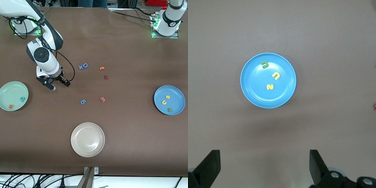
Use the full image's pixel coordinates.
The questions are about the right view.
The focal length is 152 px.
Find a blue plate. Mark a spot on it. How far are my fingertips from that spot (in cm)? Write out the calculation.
Where the fingertips would meet: at (265, 153), depth ≈ 16.4 cm
Blue plate: at (254, 82), depth ≈ 55.4 cm
Forward = object depth − fingertip depth = 55.4 − 16.4 = 39.0 cm
Right of the fingertips ≈ -6.6 cm
Down from the fingertips ≈ -11.1 cm
Total distance = √(forward² + right² + down²) = √(39.0² + (-6.6)² + (-11.1)²) = 41.1 cm
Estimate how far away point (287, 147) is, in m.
0.611
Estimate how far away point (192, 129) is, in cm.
59.6
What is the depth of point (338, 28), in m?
0.528
